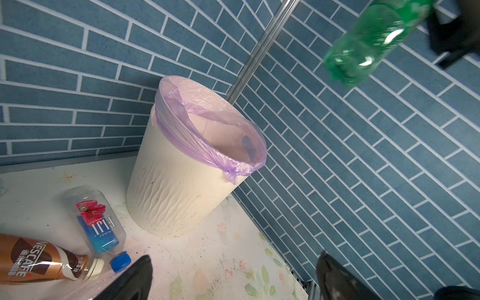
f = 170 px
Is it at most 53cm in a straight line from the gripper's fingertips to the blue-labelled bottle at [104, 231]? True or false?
True
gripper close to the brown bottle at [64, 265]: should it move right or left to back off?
Right
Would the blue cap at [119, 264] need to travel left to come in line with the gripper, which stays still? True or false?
False
